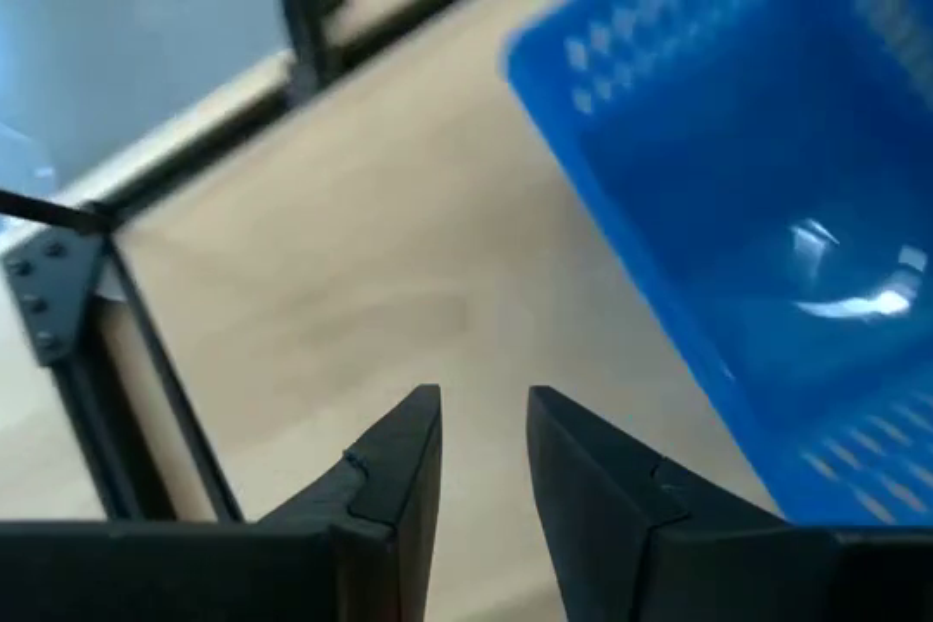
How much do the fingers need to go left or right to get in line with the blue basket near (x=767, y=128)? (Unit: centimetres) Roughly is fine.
That's 12 centimetres to the right.
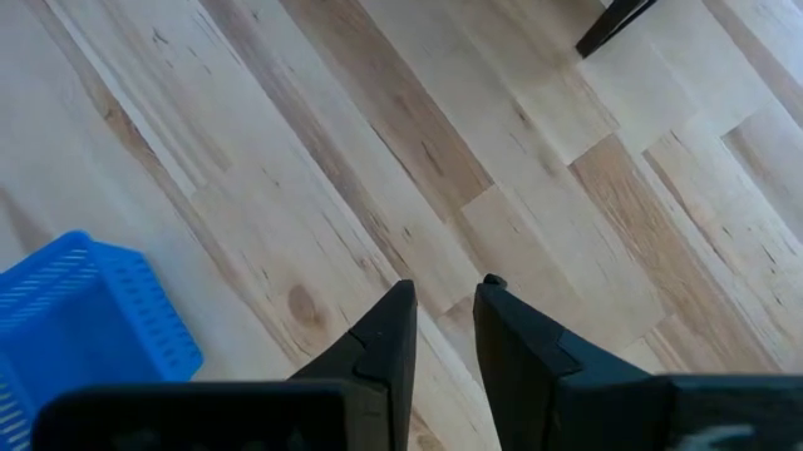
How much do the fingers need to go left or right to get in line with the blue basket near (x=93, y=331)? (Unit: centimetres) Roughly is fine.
That's 23 centimetres to the left.
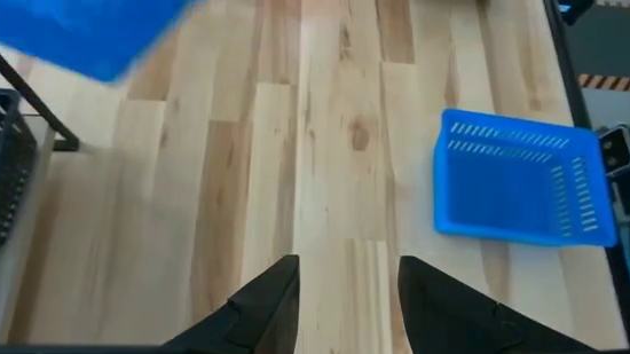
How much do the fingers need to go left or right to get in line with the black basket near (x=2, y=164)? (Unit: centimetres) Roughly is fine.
That's 23 centimetres to the left.
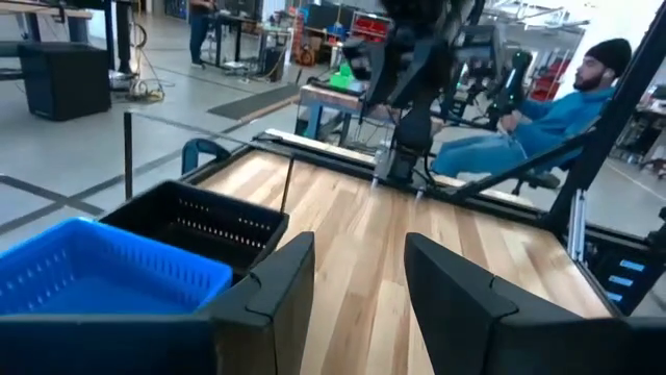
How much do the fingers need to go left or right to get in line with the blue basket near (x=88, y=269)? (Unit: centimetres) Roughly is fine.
That's 23 centimetres to the left.
